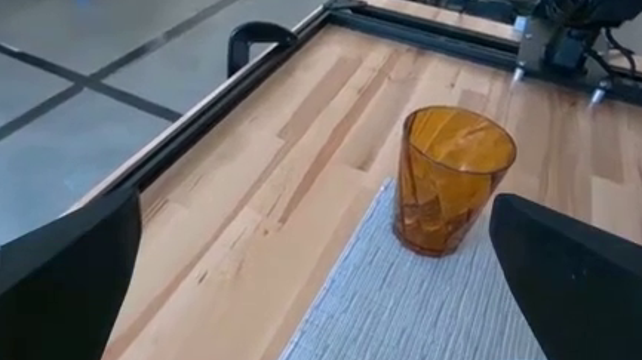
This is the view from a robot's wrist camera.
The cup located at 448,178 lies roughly 29.3 cm from the fingertips.
